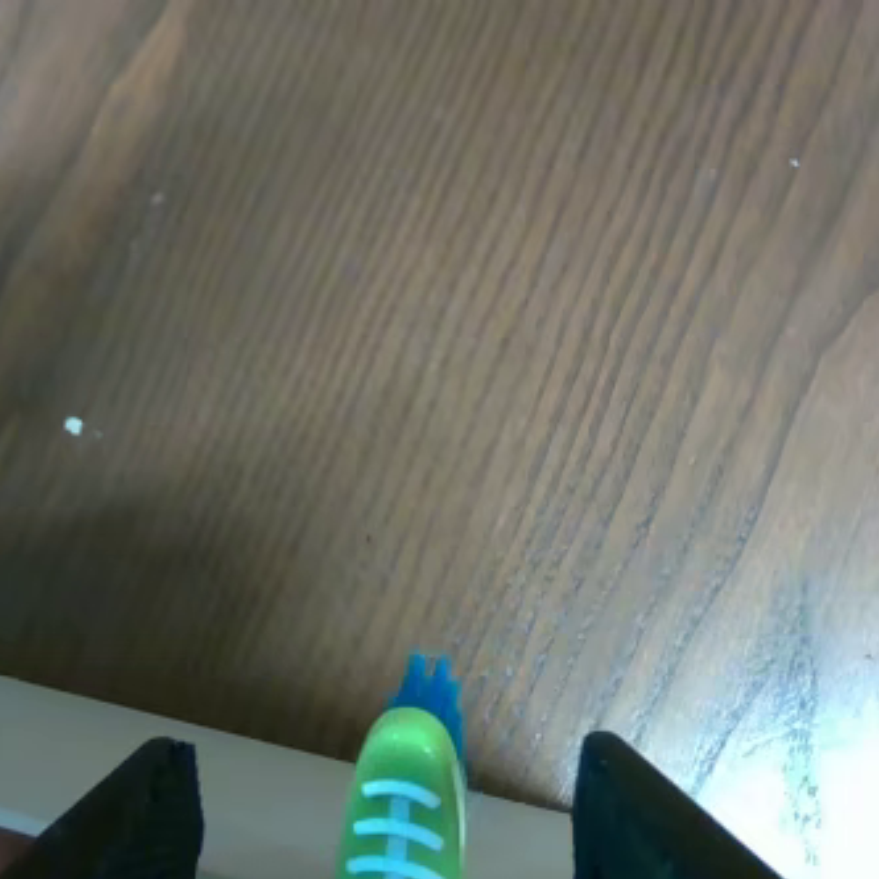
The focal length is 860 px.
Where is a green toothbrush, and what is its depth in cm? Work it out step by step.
Pixel: (405, 809)
Opposite edges: (349, 799), (462, 805)
Size in pixels = sqrt((462 - 349)^2 + (805 - 799)^2) = 113 px
True size ≈ 1.1 cm
Distance = focal length * true size / size in pixels = 860 * 1.1 / 113 = 8.4 cm
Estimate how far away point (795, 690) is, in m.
0.176
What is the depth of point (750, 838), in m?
0.173
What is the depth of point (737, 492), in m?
0.185
